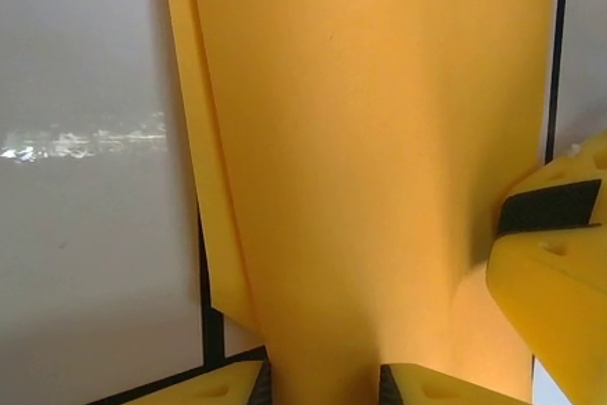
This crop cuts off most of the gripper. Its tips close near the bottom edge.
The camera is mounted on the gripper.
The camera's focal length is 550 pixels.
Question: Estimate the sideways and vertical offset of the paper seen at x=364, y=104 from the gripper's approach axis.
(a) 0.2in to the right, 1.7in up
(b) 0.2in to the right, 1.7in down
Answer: a

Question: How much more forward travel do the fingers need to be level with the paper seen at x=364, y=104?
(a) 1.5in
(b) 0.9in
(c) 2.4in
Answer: b

